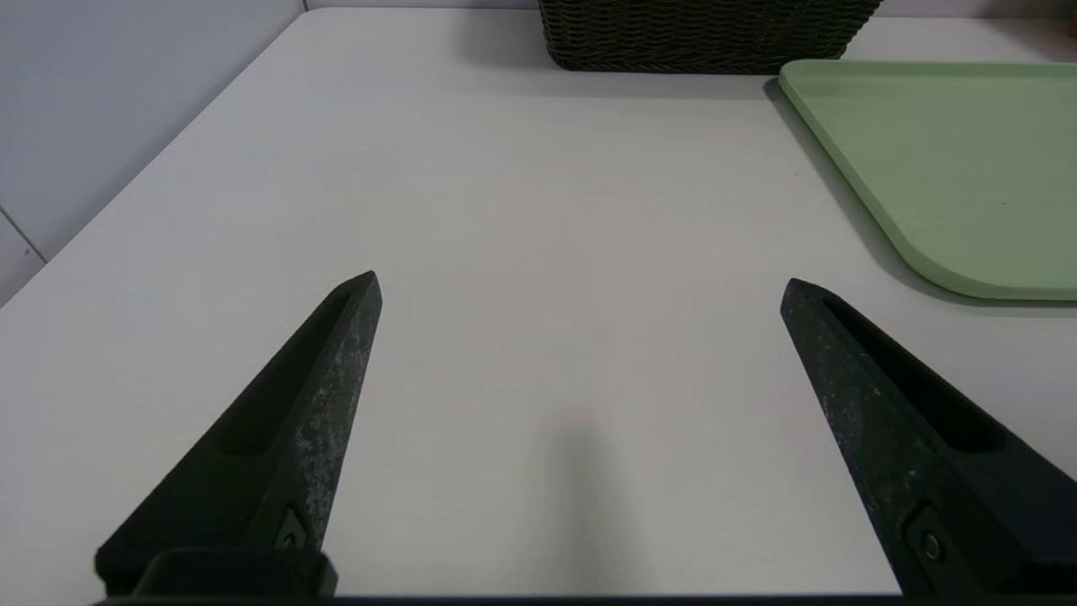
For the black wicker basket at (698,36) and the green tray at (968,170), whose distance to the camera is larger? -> the black wicker basket
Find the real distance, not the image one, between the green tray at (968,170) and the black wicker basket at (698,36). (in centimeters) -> 20.5 cm
